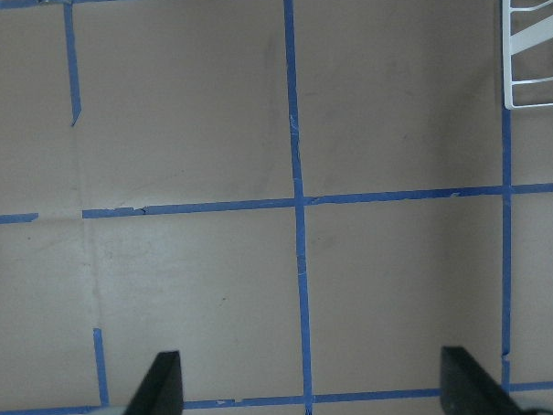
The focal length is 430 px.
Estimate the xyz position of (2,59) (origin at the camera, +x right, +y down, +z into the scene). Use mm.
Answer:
(-305, -164, 469)

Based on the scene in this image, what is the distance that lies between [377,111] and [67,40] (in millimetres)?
353

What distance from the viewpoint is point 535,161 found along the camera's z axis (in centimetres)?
47.9

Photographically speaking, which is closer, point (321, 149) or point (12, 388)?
point (321, 149)

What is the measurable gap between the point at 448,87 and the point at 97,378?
52.9 centimetres

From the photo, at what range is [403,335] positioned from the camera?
502mm

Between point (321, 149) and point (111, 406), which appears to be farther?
point (111, 406)

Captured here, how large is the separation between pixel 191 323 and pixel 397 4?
42.8cm

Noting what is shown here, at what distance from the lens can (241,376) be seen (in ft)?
1.667

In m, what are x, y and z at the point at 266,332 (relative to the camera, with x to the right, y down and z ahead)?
(-0.012, 0.147, 0.502)

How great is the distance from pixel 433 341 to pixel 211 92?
1.267ft

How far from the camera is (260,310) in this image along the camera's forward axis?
19.66 inches

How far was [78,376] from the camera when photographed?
50.8cm

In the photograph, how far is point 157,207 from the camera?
19.16 inches

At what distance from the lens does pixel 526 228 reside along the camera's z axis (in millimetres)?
488

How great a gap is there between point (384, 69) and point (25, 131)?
0.408 meters

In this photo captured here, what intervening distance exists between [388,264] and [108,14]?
42.0 cm

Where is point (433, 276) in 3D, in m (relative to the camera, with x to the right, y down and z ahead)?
(0.183, 0.080, 0.495)

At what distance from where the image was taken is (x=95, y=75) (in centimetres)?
47.1

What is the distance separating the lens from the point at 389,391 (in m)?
0.510

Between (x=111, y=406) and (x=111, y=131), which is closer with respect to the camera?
(x=111, y=131)
